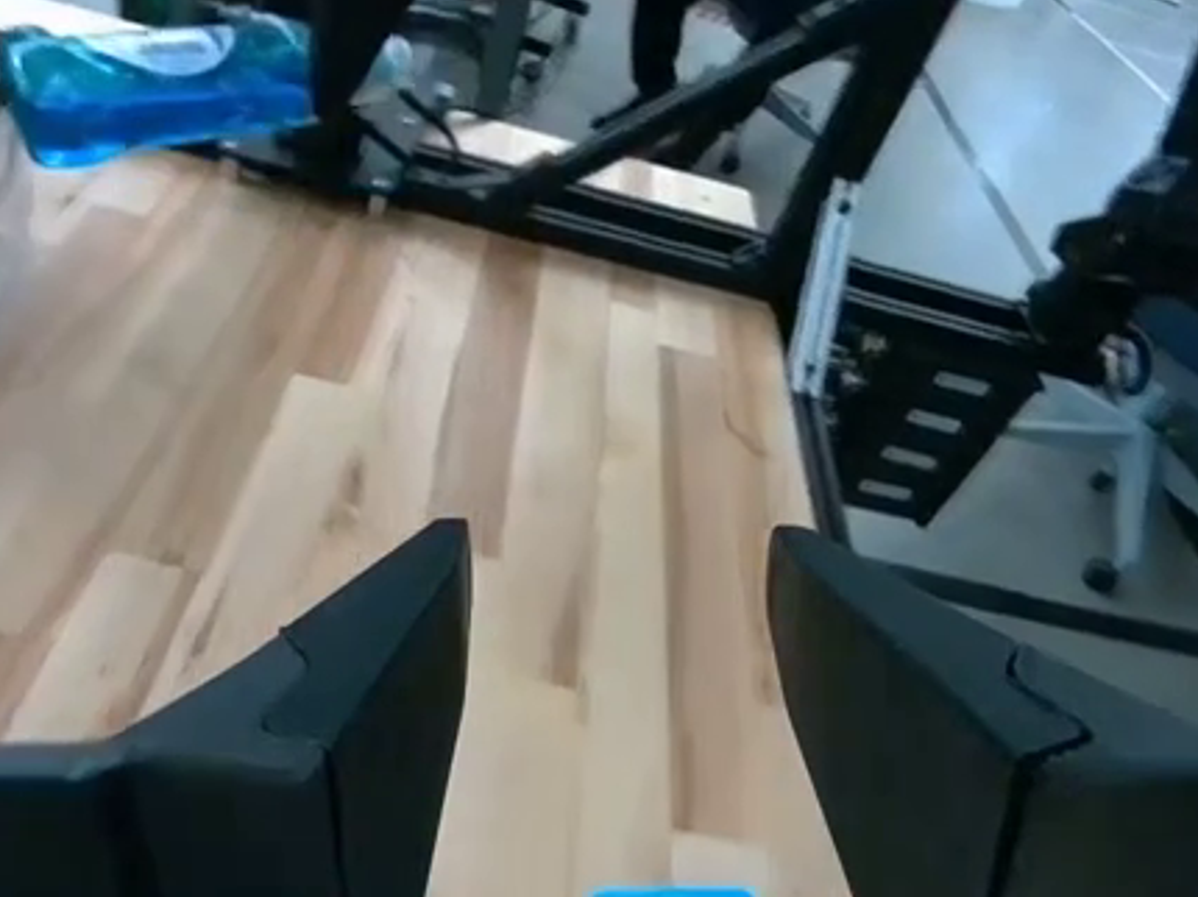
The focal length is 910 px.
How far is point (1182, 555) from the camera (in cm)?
196.0
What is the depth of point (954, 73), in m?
3.828
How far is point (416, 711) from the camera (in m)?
0.079
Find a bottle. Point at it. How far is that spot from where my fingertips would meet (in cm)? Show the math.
Where the fingertips would meet: pixel (638, 570), depth ≈ 11.0 cm
Bottle: pixel (118, 90), depth ≈ 33.7 cm
Forward = object depth − fingertip depth = 33.7 − 11.0 = 22.7 cm
Right of the fingertips ≈ -17.4 cm
Down from the fingertips ≈ -14.0 cm
Distance = √(forward² + right² + down²) = √(22.7² + (-17.4)² + (-14.0)²) = 31.8 cm
